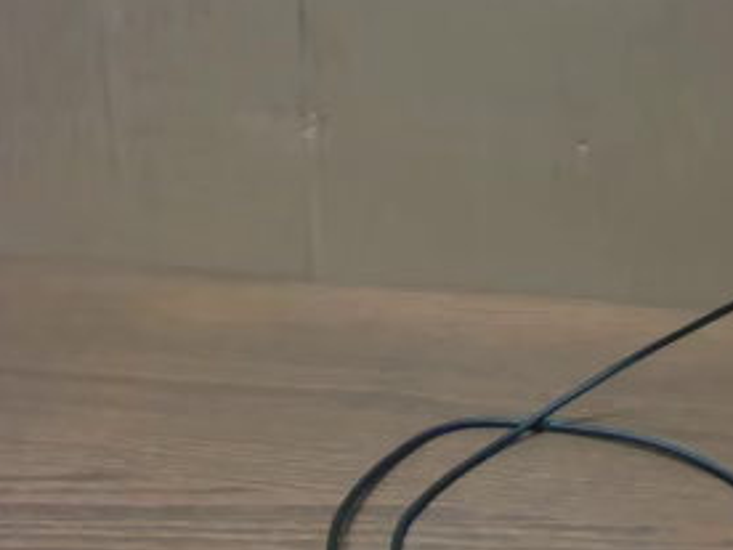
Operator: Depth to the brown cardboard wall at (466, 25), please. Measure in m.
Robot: About 0.571 m.
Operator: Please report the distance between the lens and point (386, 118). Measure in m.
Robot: About 0.606 m.
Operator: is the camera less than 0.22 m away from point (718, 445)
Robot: No.
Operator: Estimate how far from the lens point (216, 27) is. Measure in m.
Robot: About 0.612 m.
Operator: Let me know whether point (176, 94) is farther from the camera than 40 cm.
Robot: Yes.
